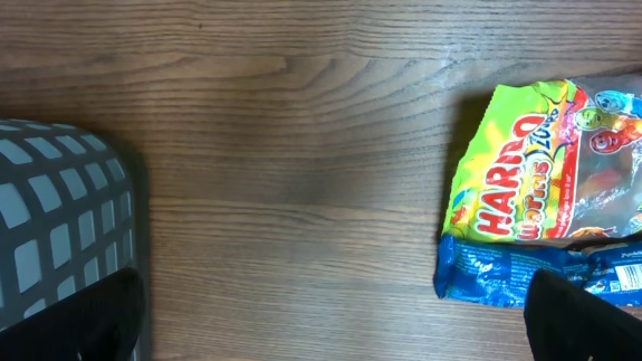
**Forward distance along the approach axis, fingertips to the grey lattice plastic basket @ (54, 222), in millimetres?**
roughly 90 millimetres

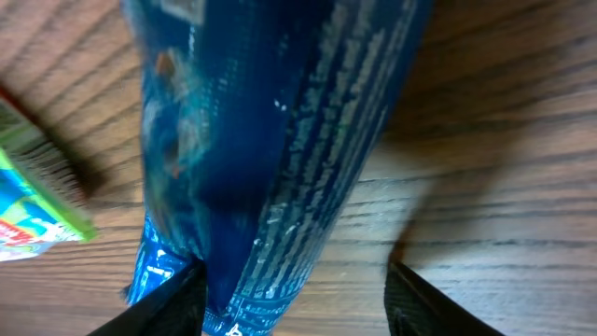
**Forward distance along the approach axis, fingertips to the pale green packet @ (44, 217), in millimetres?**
roughly 10 millimetres

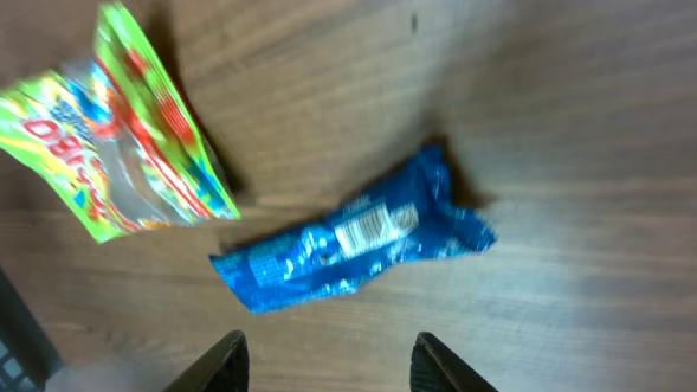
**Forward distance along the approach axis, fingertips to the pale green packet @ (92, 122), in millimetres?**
roughly 147 millimetres

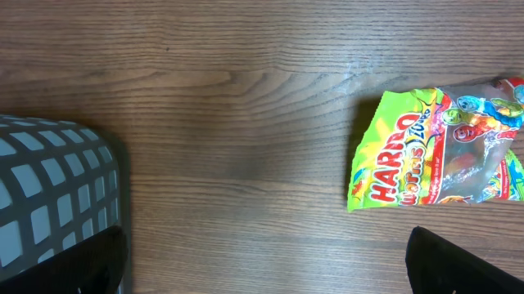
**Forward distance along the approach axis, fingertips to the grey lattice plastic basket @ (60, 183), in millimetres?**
roughly 94 millimetres

